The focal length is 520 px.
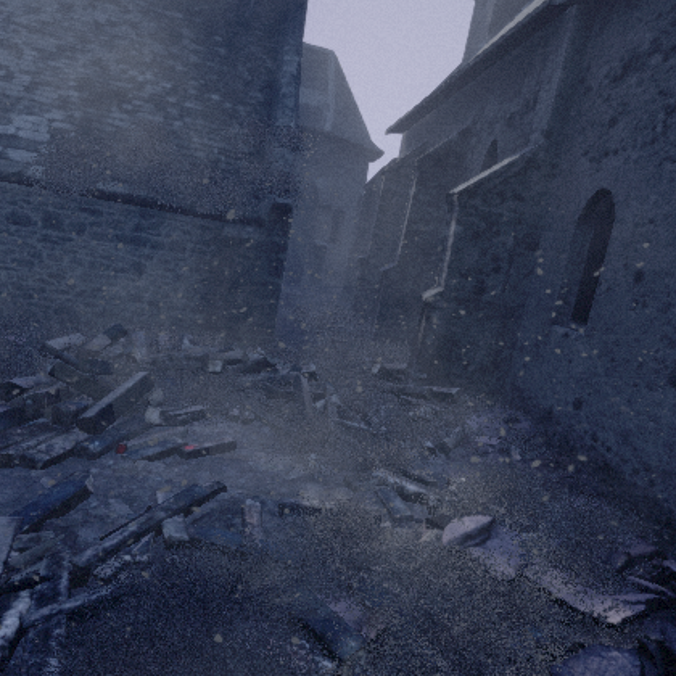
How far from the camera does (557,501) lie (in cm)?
574

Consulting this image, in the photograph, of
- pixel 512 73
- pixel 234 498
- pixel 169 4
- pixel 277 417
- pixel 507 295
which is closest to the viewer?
pixel 234 498

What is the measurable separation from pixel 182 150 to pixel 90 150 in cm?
180

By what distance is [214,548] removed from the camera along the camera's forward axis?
4.19 meters

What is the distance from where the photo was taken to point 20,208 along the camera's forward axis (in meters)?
10.5

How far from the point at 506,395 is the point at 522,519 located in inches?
162

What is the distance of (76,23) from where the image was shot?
13.1m

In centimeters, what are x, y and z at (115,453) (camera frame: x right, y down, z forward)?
(-252, 134, 618)

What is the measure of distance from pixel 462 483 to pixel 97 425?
4.30m

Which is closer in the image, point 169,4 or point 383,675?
point 383,675

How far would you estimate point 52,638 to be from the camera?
10.9 ft

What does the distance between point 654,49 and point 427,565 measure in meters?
7.04

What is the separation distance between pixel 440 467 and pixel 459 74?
9.94 meters

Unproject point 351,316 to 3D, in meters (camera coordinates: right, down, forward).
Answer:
(0.52, -0.67, 16.67)

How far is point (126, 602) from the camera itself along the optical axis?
11.3ft

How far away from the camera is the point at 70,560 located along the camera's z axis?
4.01m

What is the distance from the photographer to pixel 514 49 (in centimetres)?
1044

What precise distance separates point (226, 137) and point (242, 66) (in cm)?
284

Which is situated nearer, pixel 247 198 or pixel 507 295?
pixel 507 295

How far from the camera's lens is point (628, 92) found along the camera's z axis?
22.7 feet

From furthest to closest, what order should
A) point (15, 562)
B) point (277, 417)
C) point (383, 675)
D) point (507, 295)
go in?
point (507, 295) → point (277, 417) → point (15, 562) → point (383, 675)

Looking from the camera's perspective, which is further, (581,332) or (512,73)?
(512,73)

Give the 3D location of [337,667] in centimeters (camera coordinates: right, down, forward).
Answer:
(1, 218, 333)
